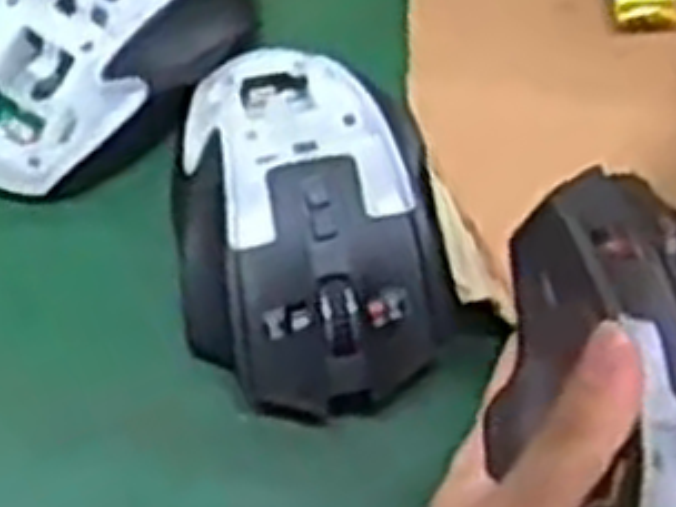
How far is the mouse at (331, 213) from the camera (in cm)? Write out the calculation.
Edges: (312, 52), (312, 423)
Real size ≈ 10.6 cm
Size in pixels = 423 - 52 = 371 px
Focal length ≈ 1630 px
Depth = focal length · real size / size in pixels = 1630 · 10.6 / 371 = 46.6 cm
